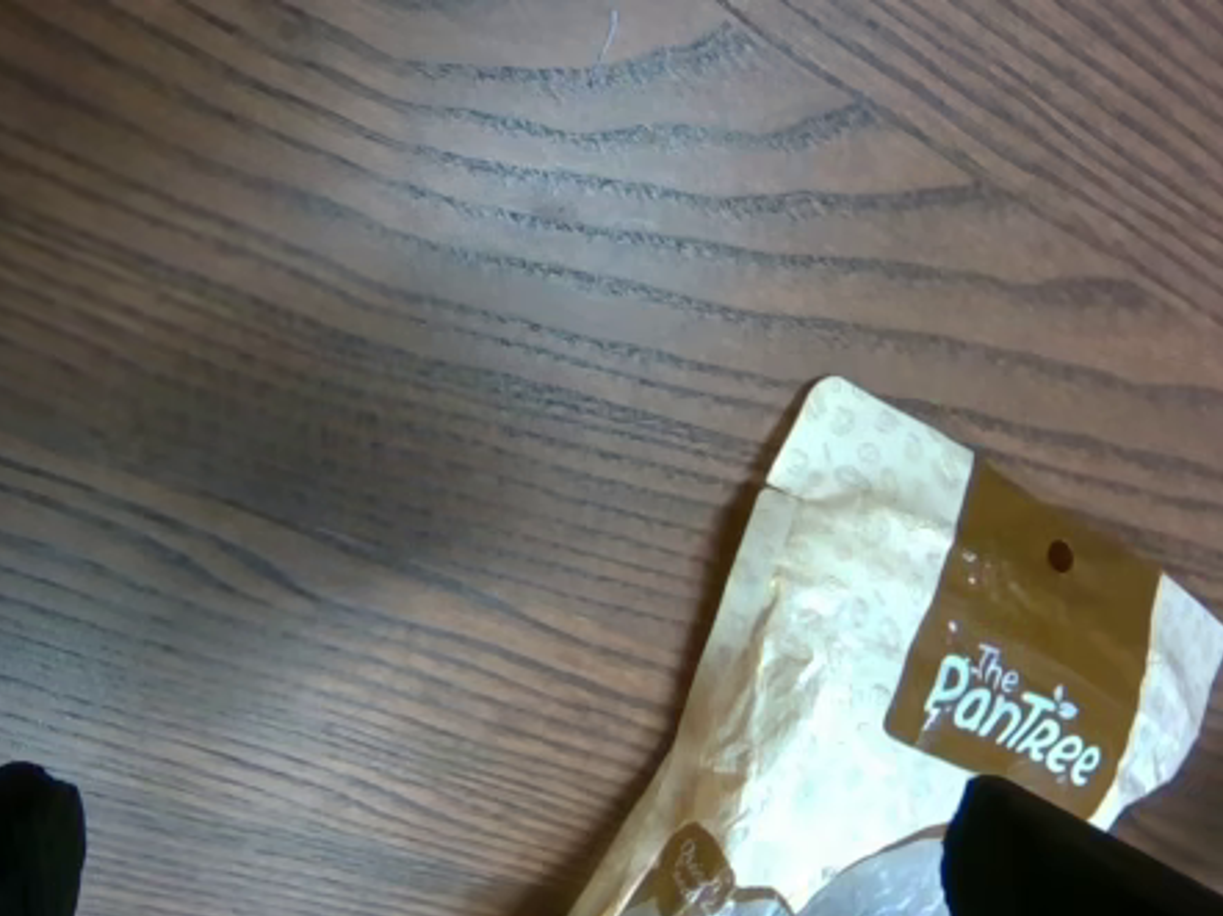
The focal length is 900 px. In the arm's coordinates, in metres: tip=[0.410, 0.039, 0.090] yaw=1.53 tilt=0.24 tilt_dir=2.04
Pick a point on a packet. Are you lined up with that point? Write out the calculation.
Packet: pixel (950, 640)
Where the gripper would land: (398, 507)
Gap right in the image ≈ 0.117 m
Gap up in the image ≈ -0.029 m
Image right, in the arm's axes = (cos(yaw), sin(yaw)) = (cos(1.53), sin(1.53)) = (0.041, 0.999)
Image up, in the arm's axes = (-sin(yaw), cos(yaw)) = (-0.999, 0.041)
Move = gap right * image right + gap up * image up = 0.117 * (0.041, 0.999) + (-0.029) * (-0.999, 0.041) = (0.034, 0.116) m
Target = tip + move = (0.410, 0.039) + (0.034, 0.116) = (0.444, 0.155) m
Length of the move = sqrt(0.034^2 + 0.116^2) = 0.121 m
Lined up (within 0.02 m)? 0.121 >= 0.02, so no
